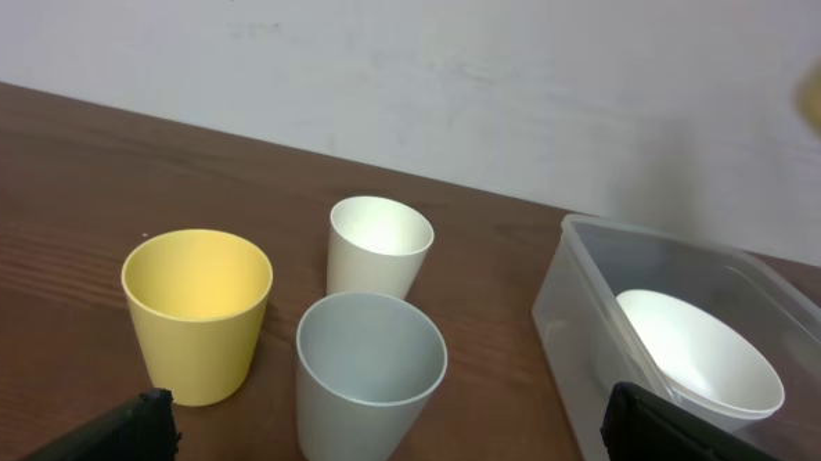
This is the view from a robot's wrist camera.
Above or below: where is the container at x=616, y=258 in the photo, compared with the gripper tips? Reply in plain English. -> In the photo, the container at x=616, y=258 is above the gripper tips.
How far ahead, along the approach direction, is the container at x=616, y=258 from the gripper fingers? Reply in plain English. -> The container at x=616, y=258 is 26.8 cm ahead.
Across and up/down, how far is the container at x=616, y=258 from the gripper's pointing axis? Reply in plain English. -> Move 20.0 cm right and 10.1 cm down.
